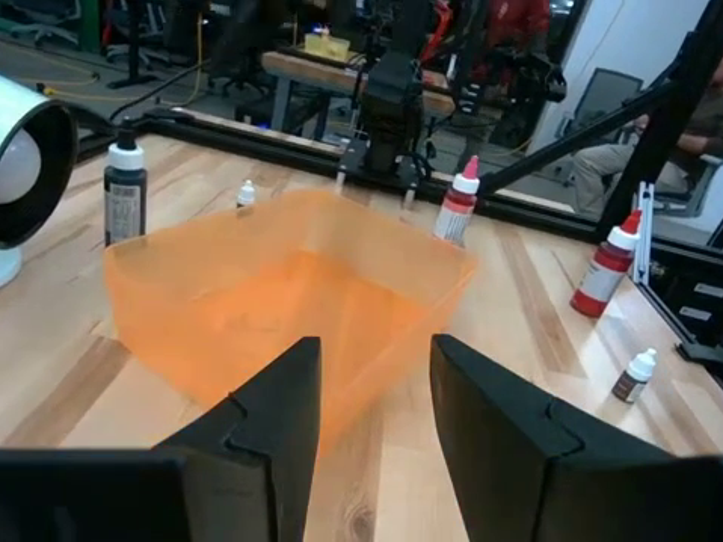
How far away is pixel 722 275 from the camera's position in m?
0.78

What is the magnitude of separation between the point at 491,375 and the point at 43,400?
290mm

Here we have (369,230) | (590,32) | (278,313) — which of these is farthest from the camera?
(590,32)

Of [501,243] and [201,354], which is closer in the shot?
[201,354]

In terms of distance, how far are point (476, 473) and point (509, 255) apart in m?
0.60

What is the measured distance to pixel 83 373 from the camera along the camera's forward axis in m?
0.30

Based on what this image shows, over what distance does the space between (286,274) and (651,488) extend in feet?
1.44

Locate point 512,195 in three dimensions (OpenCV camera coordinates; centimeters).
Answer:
(25.2, -12.7, 83.6)

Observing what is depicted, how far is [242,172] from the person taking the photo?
2.257ft

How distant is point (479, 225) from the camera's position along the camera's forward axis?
28.73 inches

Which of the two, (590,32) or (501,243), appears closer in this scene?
(501,243)

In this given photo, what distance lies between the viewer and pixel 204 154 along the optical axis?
71.6 centimetres

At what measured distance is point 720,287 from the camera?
78.6cm

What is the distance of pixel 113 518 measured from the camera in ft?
0.11

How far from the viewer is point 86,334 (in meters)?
0.33

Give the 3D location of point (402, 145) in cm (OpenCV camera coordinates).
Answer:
(5.9, -18.7, 73.5)

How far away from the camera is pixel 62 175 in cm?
36.4

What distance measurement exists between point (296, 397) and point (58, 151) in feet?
1.20

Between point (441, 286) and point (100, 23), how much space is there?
5114mm

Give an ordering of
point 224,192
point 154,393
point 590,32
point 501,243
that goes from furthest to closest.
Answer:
point 590,32 > point 501,243 > point 224,192 > point 154,393

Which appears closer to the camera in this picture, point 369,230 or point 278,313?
point 278,313

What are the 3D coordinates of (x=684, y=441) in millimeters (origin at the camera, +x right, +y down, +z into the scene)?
(255, 135, 396)

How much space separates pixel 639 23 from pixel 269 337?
464.0 centimetres
